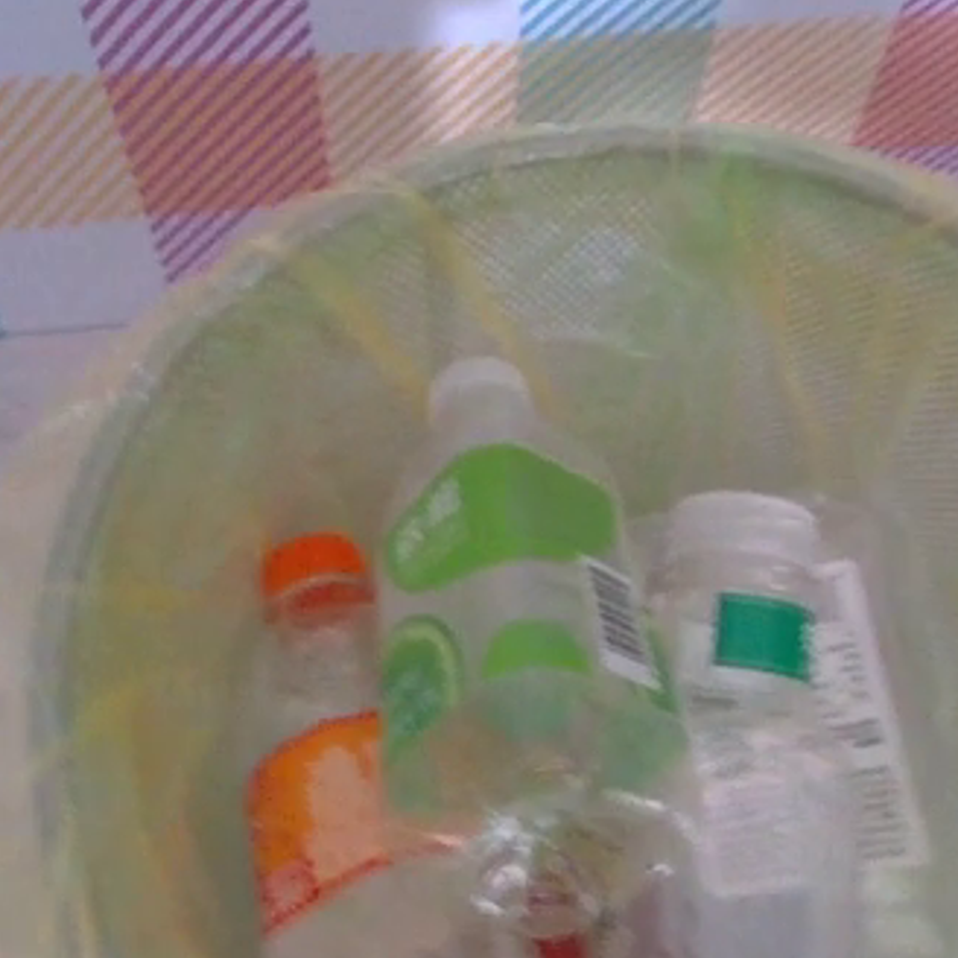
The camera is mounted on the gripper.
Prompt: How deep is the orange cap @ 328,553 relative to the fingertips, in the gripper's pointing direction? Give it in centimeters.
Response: 21.4

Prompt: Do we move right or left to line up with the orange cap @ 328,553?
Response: left

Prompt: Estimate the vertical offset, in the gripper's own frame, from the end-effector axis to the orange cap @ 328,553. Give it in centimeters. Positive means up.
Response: -12.1

